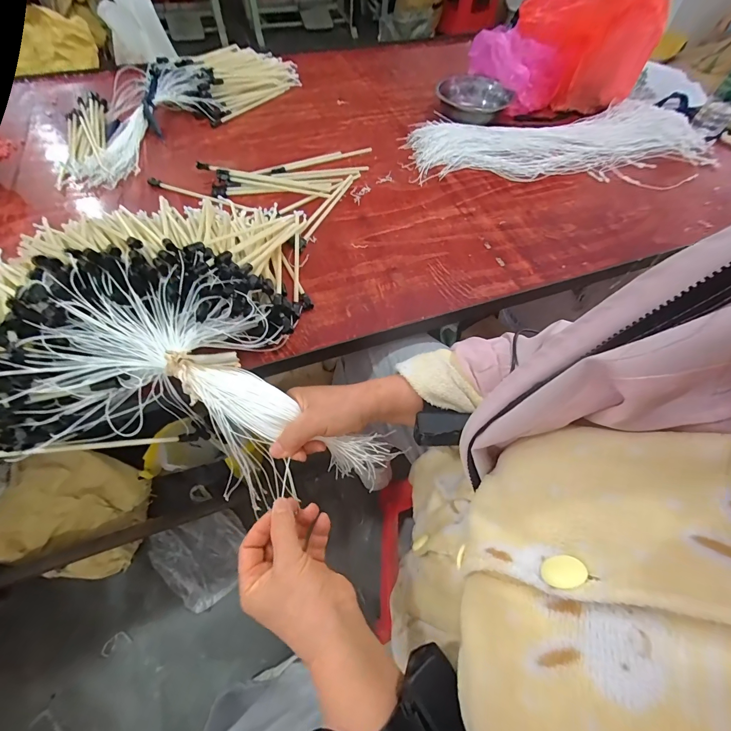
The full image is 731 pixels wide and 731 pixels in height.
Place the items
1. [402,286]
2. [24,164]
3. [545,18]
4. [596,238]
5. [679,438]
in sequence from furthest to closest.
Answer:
[545,18]
[24,164]
[596,238]
[402,286]
[679,438]

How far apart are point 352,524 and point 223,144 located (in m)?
0.915

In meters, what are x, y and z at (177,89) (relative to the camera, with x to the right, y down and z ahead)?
(-0.378, -0.556, 0.678)

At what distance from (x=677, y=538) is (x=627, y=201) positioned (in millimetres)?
665

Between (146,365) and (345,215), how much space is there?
37.8 cm

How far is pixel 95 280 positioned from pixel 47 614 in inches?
35.98

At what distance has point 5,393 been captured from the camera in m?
0.301

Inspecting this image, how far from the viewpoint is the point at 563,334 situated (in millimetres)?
212

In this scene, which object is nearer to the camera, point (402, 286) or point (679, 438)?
point (679, 438)

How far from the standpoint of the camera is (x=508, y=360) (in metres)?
0.364

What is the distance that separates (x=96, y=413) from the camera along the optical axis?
34.7 centimetres

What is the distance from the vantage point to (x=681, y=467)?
0.168 metres

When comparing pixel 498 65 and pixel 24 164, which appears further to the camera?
pixel 498 65

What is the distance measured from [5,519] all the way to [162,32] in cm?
181.5

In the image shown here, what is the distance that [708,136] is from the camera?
2.343 ft

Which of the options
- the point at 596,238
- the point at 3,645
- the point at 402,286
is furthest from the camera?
the point at 3,645

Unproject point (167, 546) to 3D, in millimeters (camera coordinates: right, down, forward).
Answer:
(-502, 457, 853)

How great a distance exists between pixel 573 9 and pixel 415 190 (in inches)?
19.27

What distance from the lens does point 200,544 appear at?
854 mm

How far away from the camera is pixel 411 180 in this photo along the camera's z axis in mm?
607

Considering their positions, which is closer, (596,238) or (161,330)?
(161,330)

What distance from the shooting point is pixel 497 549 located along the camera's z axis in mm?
210

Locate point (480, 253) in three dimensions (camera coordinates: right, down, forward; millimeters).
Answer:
(176, -171, 515)
